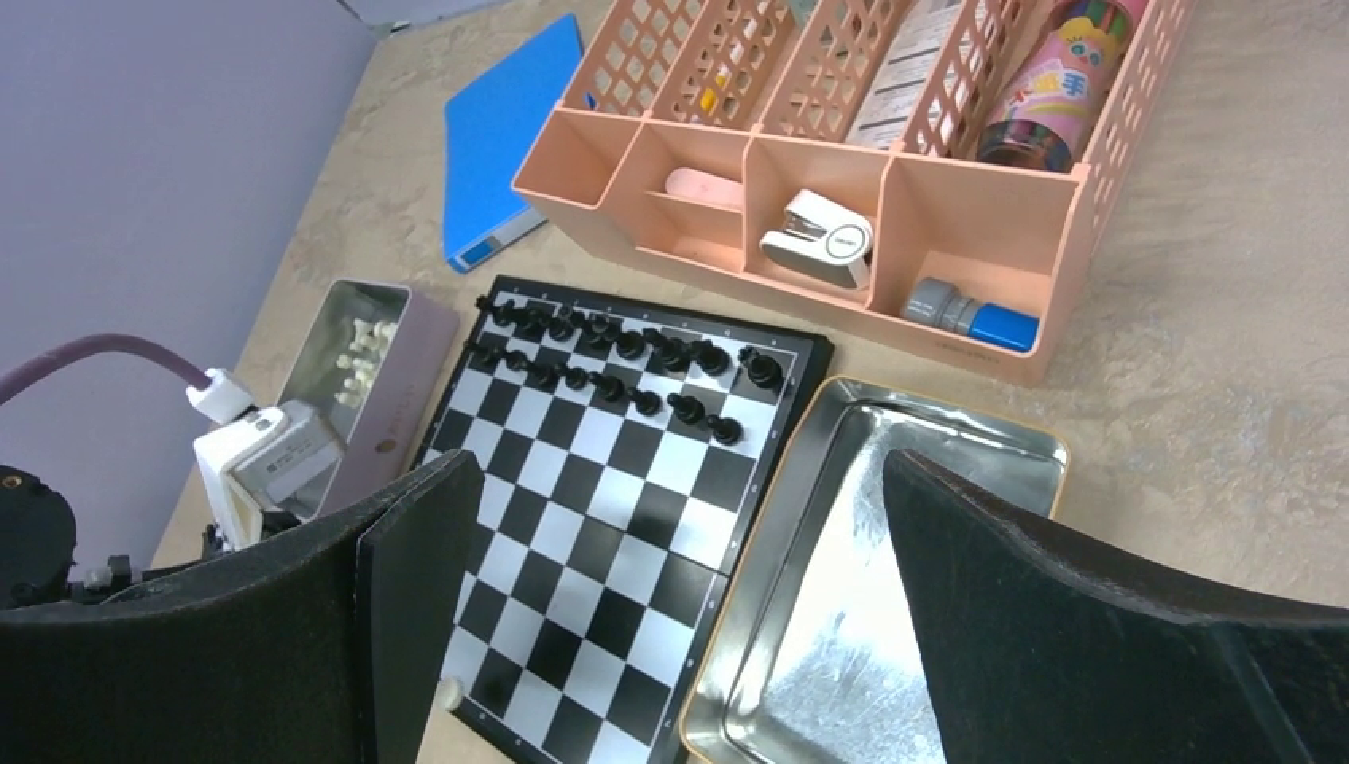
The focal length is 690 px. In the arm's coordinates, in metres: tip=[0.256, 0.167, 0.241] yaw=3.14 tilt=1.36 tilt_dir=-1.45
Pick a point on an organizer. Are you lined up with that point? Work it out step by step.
Organizer: at (718, 91)
Spot straight below the gripper: (915, 598)
Offset right in the image ≈ -0.073 m
Offset up in the image ≈ 0.325 m
Image right, in the arm's axes = (cos(yaw), sin(yaw)) = (cos(3.14), sin(3.14)) = (-1.000, 0.002)
Image up, in the arm's axes = (-sin(yaw), cos(yaw)) = (-0.002, -1.000)
Move = offset right * image right + offset up * image up = -0.073 * (-1.000, 0.002) + 0.325 * (-0.002, -1.000) = (0.072, -0.325) m
Target = tip + move = (0.256, 0.167) + (0.072, -0.325) = (0.328, -0.158) m
Length of the move = sqrt(0.072^2 + (-0.325)^2) = 0.333 m
Lined up (within 0.02 m)? 0.333 >= 0.02, so no
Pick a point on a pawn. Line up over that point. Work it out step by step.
Pawn: at (723, 425)
Spot straight below the gripper: (915, 598)
Offset right in the image ≈ -0.086 m
Offset up in the image ≈ 0.097 m
Image right, in the arm's axes = (cos(yaw), sin(yaw)) = (cos(3.14), sin(3.14)) = (-1.000, 0.002)
Image up, in the arm's axes = (-sin(yaw), cos(yaw)) = (-0.002, -1.000)
Move = offset right * image right + offset up * image up = -0.086 * (-1.000, 0.002) + 0.097 * (-0.002, -1.000) = (0.086, -0.097) m
Target = tip + move = (0.256, 0.167) + (0.086, -0.097) = (0.342, 0.070) m
Length of the move = sqrt(0.086^2 + (-0.097)^2) = 0.130 m
Lined up already (within 0.02 m)? 0.130 >= 0.02, so no
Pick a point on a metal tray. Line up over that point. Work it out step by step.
Metal tray: at (807, 693)
Spot straight below the gripper: (915, 598)
Offset right in the image ≈ -0.058 m
Offset up in the image ≈ -0.040 m
Image right, in the arm's axes = (cos(yaw), sin(yaw)) = (cos(3.14), sin(3.14)) = (-1.000, 0.002)
Image up, in the arm's axes = (-sin(yaw), cos(yaw)) = (-0.002, -1.000)
Move = offset right * image right + offset up * image up = -0.058 * (-1.000, 0.002) + (-0.040) * (-0.002, -1.000) = (0.058, 0.040) m
Target = tip + move = (0.256, 0.167) + (0.058, 0.040) = (0.314, 0.207) m
Length of the move = sqrt(0.058^2 + 0.040^2) = 0.070 m
Lined up already (within 0.02 m)? 0.070 >= 0.02, so no
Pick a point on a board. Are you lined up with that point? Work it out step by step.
Board: at (621, 492)
Spot straight below the gripper: (915, 598)
Offset right in the image ≈ -0.159 m
Offset up in the image ≈ 0.072 m
Image right, in the arm's axes = (cos(yaw), sin(yaw)) = (cos(3.14), sin(3.14)) = (-1.000, 0.002)
Image up, in the arm's axes = (-sin(yaw), cos(yaw)) = (-0.002, -1.000)
Move = offset right * image right + offset up * image up = -0.159 * (-1.000, 0.002) + 0.072 * (-0.002, -1.000) = (0.159, -0.072) m
Target = tip + move = (0.256, 0.167) + (0.159, -0.072) = (0.415, 0.095) m
Length of the move = sqrt(0.159^2 + (-0.072)^2) = 0.175 m
Lined up (within 0.02 m)? 0.175 >= 0.02, so no
